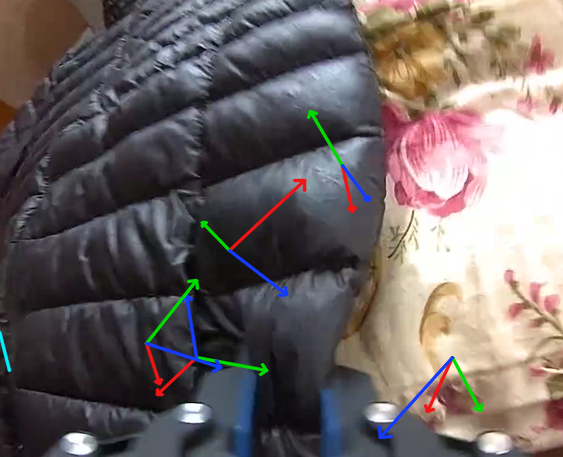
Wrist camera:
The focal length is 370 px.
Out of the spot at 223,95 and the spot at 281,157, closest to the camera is the spot at 281,157.
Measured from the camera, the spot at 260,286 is 5.0 inches away.
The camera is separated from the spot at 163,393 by 5.3 inches.
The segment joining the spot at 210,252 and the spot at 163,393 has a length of 2.4 inches.
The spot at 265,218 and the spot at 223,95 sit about 2.9 inches from each other.
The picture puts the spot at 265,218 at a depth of 4.9 inches.
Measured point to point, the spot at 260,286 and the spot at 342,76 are 3.3 inches apart.
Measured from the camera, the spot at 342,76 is 5.1 inches away.
